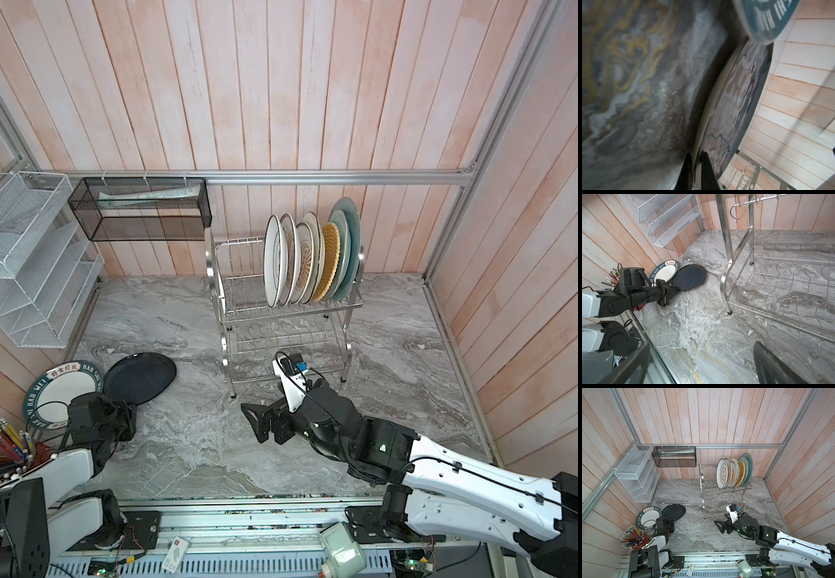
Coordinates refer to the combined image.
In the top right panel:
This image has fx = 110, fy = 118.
[request] distance from camera to the worktop at [613, 82], in centimetres? Roughly is fine. Digits only.
[reply] 3
[request] How far back from the lens is the spot at pixel [652, 39], in centimetres? Roughly is fine. Digits only.
[reply] 4
[request] Looking at this photo, would you say the spot at pixel [783, 62] is nearer to the camera than the spot at pixel [662, 183]?
[reply] No
[request] Can you see whether the spot at pixel [677, 6] or the spot at pixel [754, 91] is farther from the camera?
[reply] spot at pixel [754, 91]
[request] How far away from the viewer does the spot at pixel [704, 171] sit, in centimetres? Roughly is fine. Digits only.
[reply] 7
